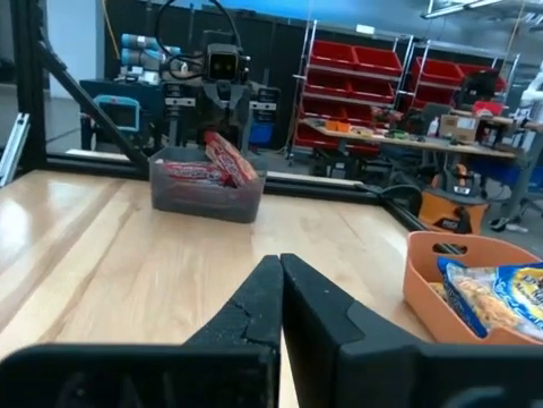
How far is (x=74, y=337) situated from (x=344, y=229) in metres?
0.456

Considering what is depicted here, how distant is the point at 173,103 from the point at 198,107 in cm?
4.0

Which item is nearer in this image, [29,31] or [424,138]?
[29,31]

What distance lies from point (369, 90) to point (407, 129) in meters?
0.867

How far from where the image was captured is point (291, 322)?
87 mm

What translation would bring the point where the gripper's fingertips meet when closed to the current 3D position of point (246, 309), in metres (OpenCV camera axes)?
(-0.006, 0.001, -0.041)

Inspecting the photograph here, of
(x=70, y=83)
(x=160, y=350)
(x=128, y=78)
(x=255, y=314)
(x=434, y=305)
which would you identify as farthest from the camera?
(x=128, y=78)

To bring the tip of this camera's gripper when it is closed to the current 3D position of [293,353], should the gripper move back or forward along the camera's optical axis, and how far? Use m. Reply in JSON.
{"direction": "back", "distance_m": 0.023}

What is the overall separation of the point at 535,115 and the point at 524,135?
0.305 meters

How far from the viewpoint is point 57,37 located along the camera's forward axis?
4054 mm

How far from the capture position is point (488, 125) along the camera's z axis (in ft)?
11.839

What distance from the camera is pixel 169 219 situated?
0.562 metres

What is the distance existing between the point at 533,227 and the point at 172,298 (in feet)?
13.423

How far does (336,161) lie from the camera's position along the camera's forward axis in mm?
2963

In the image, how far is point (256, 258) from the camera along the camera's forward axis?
1.610ft

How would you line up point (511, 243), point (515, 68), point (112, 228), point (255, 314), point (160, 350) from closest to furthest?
point (160, 350)
point (255, 314)
point (112, 228)
point (511, 243)
point (515, 68)

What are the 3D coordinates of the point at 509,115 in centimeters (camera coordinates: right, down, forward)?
(238.8, -89.4, 385.9)

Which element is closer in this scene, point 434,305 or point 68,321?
point 68,321

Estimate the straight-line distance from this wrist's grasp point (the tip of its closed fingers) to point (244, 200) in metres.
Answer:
0.473

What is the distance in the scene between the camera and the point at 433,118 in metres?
3.542

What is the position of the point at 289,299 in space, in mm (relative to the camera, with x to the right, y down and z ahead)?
(4, 22, 86)

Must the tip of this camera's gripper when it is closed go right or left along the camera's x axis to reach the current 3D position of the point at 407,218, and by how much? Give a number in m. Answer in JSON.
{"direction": "right", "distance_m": 0.252}

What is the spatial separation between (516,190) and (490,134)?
602mm

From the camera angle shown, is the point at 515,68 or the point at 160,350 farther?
the point at 515,68

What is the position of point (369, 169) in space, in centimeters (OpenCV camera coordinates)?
(78.3, -27.8, 302.5)

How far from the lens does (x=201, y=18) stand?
14.319 ft

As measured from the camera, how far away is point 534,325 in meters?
0.329
